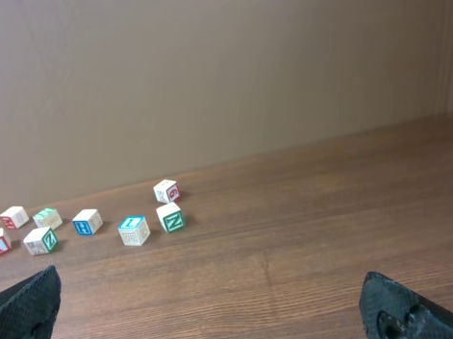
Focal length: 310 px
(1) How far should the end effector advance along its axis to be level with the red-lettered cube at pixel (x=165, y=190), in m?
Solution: Approximately 0.390 m
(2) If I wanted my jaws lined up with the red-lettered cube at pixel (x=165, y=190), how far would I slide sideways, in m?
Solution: Left: 0.077 m
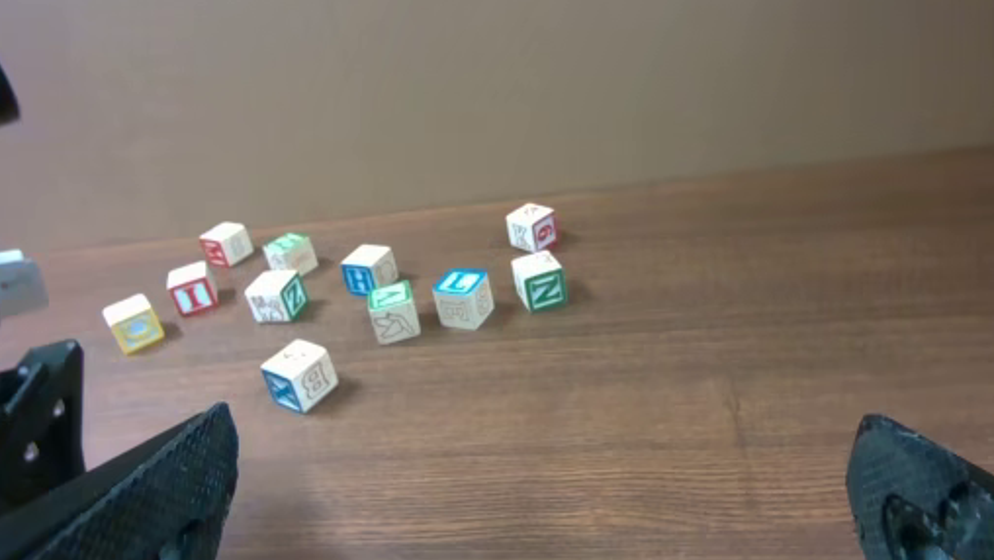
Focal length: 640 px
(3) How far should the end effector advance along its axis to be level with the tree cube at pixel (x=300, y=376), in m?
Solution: Approximately 0.235 m
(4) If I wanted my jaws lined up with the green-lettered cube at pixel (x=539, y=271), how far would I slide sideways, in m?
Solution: Left: 0.006 m
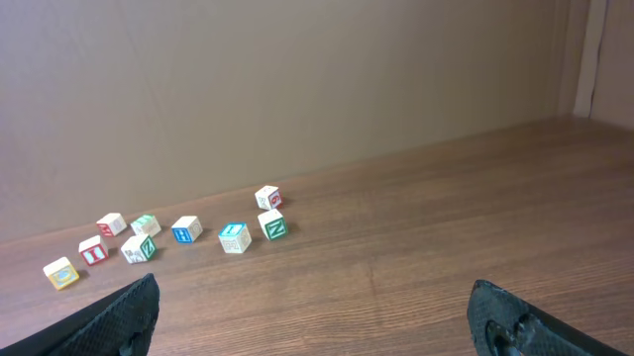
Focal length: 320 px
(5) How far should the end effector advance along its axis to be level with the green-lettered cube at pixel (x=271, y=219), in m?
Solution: Approximately 0.316 m
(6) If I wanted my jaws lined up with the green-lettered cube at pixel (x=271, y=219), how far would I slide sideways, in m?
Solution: Left: 0.061 m
